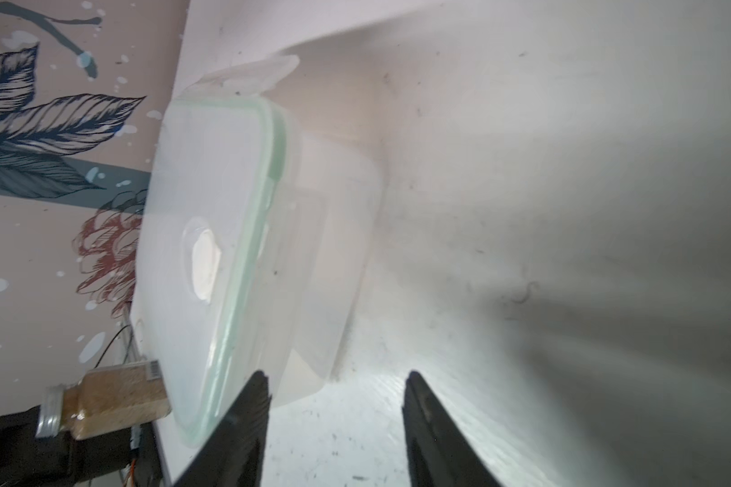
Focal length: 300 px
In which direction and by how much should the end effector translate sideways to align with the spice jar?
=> 9.0 inches to the left
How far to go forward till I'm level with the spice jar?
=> about 5.6 inches
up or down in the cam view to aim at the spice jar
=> down
